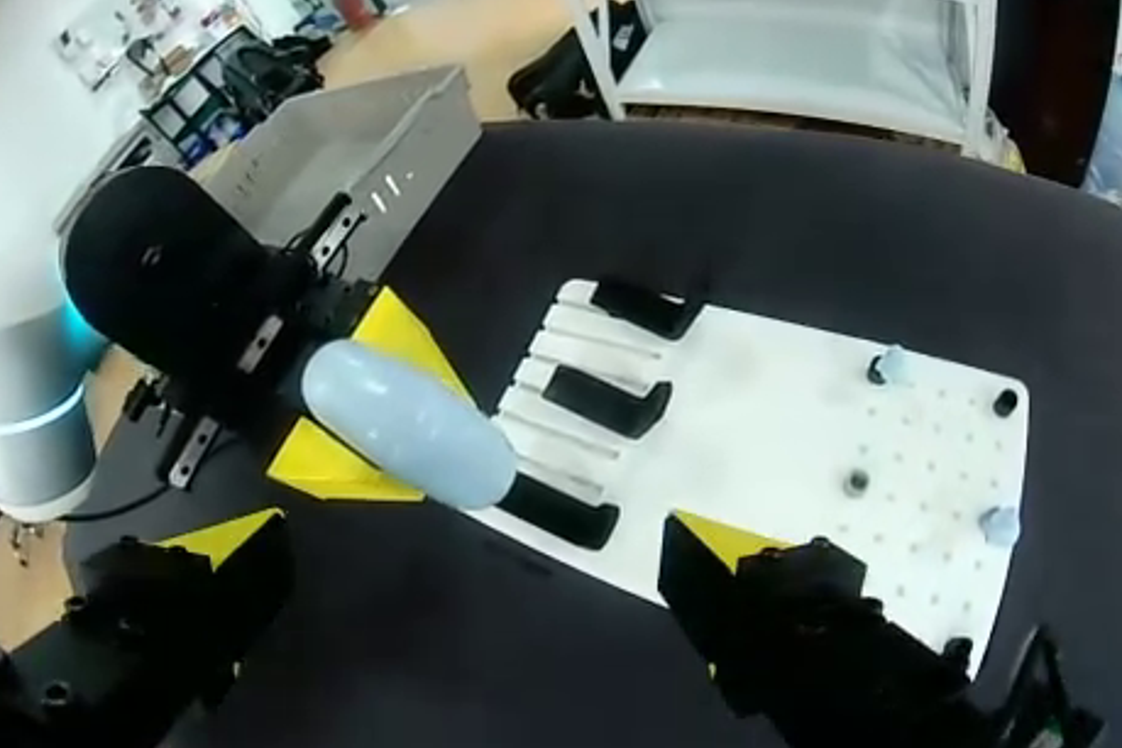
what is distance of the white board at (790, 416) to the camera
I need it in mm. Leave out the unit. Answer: 222
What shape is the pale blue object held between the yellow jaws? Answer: A long, rounded oval
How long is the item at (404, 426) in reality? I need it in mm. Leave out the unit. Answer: 57
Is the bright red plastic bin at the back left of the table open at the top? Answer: The bin at the back left is open at the top, but it is grey rather than bright red.
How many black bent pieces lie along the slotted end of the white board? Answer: Three black pieces
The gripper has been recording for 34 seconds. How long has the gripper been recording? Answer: It has been recording for 34 seconds.
